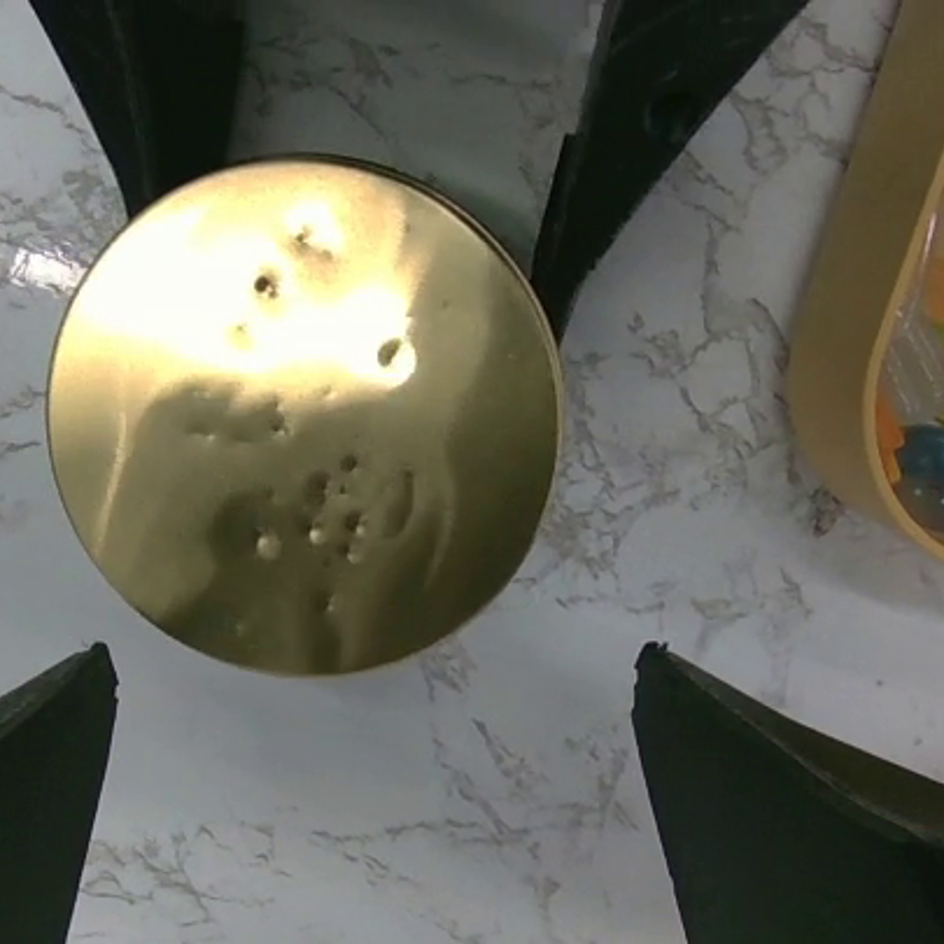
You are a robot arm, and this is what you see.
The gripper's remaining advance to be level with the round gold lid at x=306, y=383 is 29 mm.
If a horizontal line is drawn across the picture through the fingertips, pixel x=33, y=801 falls below it.
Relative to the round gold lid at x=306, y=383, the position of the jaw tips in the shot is lower.
